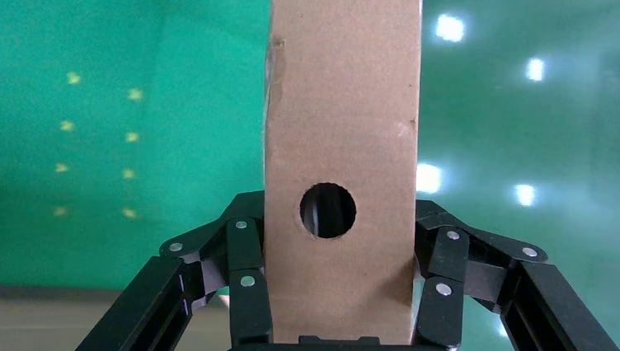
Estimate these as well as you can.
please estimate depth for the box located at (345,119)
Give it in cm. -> 11.5 centimeters
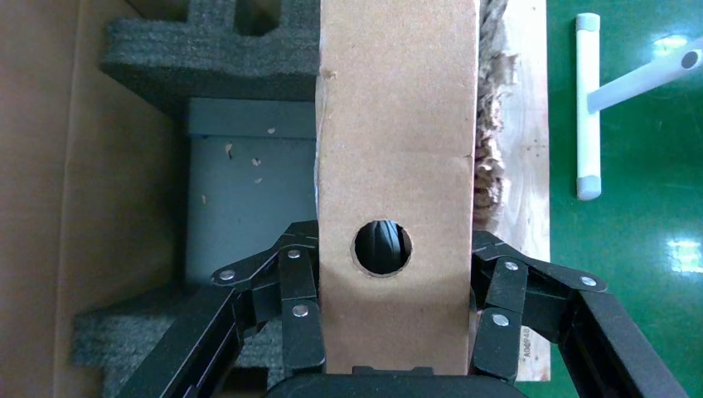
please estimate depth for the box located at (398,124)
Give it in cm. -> 11.3 centimeters
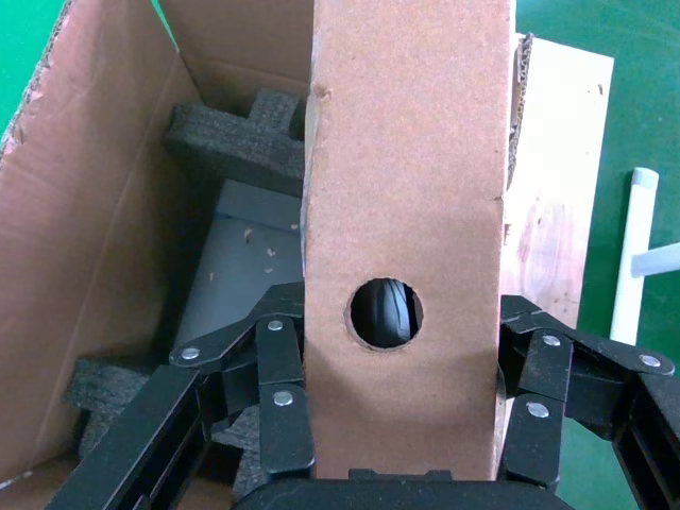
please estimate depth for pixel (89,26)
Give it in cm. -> 32.3 centimeters
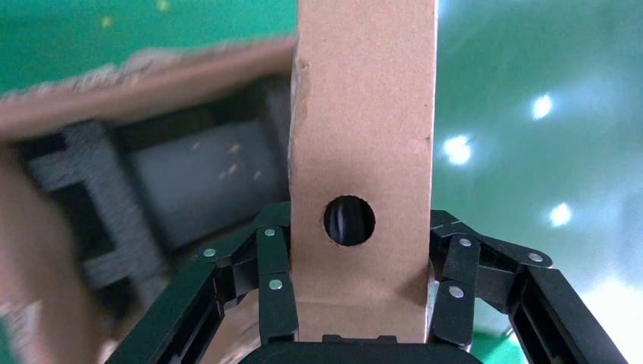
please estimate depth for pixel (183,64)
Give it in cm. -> 30.6 centimeters
